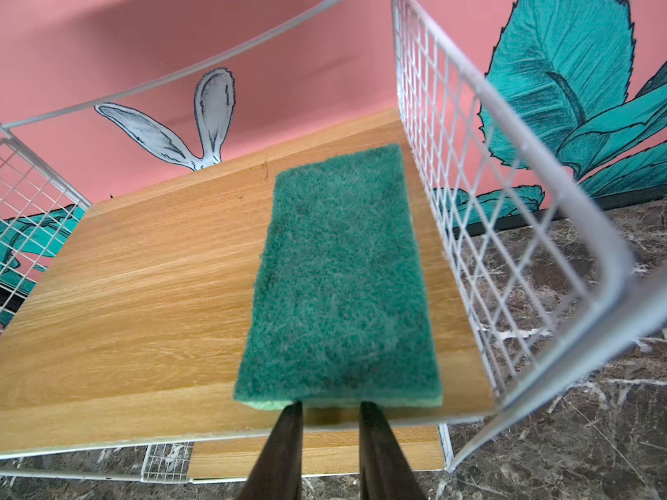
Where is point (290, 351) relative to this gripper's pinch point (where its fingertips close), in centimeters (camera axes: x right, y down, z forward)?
(-1.3, -1.9, 0.7)

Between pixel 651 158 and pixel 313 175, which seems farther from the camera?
pixel 651 158

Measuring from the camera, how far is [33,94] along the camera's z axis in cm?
31.0

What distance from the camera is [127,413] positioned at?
0.412 feet

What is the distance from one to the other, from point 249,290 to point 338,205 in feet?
0.20

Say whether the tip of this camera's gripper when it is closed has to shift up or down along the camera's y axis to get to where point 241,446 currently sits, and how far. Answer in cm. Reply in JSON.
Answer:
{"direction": "down", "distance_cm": 16.4}

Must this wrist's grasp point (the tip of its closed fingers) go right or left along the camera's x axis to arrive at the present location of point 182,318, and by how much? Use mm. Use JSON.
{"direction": "left", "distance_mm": 78}

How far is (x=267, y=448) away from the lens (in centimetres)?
7.0

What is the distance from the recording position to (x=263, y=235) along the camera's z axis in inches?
6.60

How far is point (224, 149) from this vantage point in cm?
36.8

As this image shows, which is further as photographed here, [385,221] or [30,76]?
[30,76]

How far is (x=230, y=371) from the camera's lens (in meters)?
0.12

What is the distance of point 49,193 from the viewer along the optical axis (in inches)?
15.70

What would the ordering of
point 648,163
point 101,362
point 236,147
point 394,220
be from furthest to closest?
point 648,163
point 236,147
point 101,362
point 394,220

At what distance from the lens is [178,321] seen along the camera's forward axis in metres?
0.15

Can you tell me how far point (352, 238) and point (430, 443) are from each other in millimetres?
263

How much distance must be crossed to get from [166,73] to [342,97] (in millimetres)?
191

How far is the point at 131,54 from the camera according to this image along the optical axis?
28.9 cm

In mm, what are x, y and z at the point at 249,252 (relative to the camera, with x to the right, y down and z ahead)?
(-49, 2, 163)

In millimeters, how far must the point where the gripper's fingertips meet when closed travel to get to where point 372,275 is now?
50

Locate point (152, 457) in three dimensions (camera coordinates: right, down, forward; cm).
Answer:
(-23.8, 25.5, 35.7)

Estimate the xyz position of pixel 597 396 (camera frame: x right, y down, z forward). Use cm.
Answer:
(26.6, 13.8, 28.3)

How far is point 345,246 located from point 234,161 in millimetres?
154

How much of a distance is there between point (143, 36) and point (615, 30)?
463mm

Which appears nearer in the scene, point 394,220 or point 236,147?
point 394,220

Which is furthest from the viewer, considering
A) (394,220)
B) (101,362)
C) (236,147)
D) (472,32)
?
(236,147)

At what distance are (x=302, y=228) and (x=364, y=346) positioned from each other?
62mm
